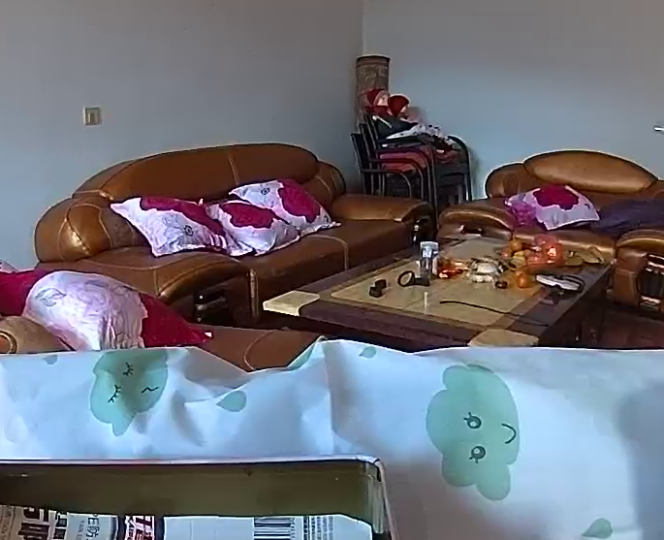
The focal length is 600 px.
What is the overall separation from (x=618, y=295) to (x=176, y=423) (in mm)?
3187

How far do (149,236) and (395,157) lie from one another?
218.1cm

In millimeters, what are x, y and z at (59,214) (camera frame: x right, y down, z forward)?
(-1225, -293, 2511)

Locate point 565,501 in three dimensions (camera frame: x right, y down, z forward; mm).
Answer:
(108, 102, 243)

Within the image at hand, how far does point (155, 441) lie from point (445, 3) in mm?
4692

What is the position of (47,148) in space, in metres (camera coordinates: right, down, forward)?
(-1.326, -0.624, 2.569)

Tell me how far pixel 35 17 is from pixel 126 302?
187.9 centimetres

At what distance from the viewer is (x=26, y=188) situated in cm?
249.4

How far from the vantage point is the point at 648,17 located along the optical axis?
3.554m

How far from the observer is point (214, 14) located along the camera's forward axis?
3.369 metres

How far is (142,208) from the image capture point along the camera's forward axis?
2488 millimetres

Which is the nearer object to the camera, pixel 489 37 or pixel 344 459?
pixel 344 459

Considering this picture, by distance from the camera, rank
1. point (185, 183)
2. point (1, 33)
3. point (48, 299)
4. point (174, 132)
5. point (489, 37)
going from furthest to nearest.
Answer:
1. point (489, 37)
2. point (174, 132)
3. point (185, 183)
4. point (1, 33)
5. point (48, 299)

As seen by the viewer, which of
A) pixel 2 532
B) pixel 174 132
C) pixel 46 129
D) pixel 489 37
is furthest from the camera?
pixel 489 37

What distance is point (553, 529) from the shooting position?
237 millimetres

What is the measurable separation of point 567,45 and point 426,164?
1.412 m

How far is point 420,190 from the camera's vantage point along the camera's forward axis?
410.0 centimetres

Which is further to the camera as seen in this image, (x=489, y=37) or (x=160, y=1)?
(x=489, y=37)

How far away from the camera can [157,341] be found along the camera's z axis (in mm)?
1446

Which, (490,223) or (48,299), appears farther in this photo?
(490,223)

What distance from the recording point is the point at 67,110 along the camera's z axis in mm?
2637

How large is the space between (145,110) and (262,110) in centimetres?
94.0

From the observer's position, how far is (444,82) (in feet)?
14.480
